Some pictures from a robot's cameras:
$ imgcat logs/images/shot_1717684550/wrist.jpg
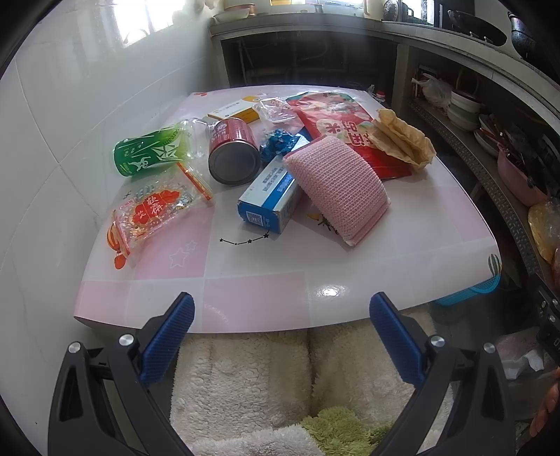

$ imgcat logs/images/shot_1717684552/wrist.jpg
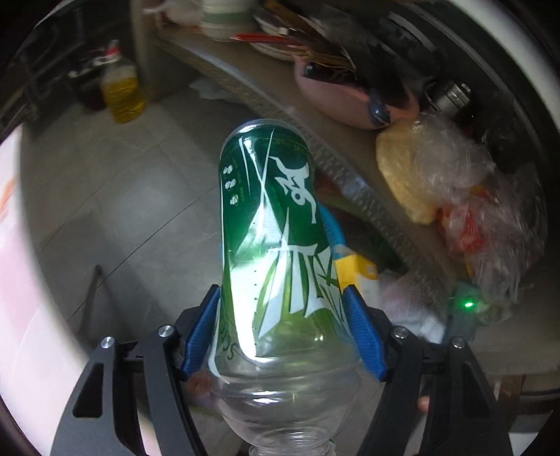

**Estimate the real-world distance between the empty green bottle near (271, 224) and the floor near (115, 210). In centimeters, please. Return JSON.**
{"result_cm": 68.8}

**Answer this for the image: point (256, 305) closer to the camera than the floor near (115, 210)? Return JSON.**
{"result": true}

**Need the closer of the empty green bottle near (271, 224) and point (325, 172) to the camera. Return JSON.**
{"result": "empty green bottle near (271, 224)"}

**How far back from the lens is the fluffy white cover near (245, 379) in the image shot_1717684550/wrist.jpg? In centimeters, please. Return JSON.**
{"result_cm": 15.7}

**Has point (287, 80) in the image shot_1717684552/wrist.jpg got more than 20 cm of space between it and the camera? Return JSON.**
{"result": true}

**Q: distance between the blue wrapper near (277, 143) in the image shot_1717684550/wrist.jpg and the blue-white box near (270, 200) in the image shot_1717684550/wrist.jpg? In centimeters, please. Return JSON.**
{"result_cm": 8.5}

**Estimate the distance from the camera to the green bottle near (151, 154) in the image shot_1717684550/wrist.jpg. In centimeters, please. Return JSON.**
{"result_cm": 28.4}

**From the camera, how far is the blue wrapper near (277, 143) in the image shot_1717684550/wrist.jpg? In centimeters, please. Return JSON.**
{"result_cm": 23.9}

